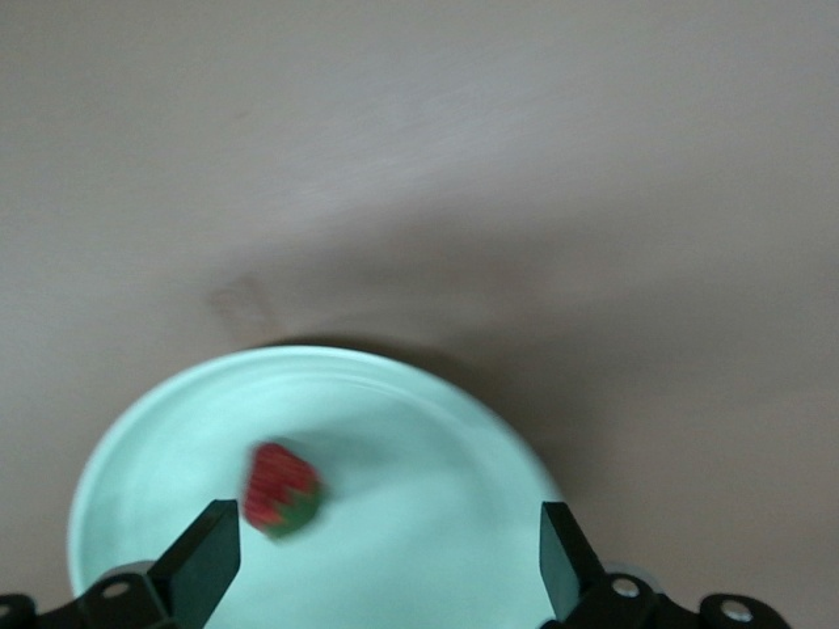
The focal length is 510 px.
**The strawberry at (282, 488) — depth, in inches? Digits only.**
7.5

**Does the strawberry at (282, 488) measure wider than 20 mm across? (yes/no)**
yes

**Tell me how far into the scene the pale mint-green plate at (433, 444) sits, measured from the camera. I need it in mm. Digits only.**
209

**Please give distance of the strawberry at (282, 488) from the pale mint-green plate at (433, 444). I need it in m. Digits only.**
0.061

